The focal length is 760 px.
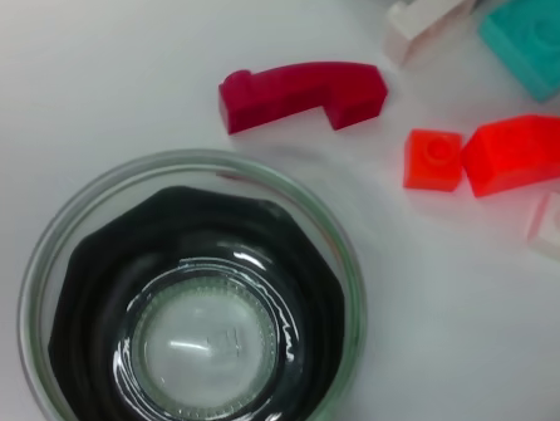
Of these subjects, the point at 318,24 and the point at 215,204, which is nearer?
the point at 215,204

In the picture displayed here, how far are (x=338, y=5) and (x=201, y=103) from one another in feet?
0.184

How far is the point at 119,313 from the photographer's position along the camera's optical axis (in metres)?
0.203

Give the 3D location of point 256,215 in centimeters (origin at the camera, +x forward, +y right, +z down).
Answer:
(21.0, -0.6, 0.1)

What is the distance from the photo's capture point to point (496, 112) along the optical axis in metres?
0.240

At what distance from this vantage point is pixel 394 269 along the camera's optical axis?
221 mm

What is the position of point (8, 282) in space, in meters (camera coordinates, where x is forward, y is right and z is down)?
(0.216, -0.076, 0.020)

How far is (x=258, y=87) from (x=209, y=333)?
0.072 meters

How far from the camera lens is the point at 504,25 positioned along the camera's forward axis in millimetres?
238

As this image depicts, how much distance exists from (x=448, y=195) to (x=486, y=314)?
0.038 meters

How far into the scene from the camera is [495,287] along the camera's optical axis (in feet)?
0.724

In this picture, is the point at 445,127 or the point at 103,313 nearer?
the point at 103,313

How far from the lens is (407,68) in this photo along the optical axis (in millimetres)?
243

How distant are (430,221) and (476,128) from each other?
3.5 centimetres

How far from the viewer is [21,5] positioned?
24.4 cm

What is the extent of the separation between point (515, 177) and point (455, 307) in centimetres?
4.2

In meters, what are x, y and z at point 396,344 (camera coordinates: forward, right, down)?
(0.214, 0.033, 0.038)

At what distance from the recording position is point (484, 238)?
0.226 meters

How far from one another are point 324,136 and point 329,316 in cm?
6.1

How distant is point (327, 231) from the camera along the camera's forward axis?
205 millimetres

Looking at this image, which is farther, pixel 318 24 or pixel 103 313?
pixel 318 24
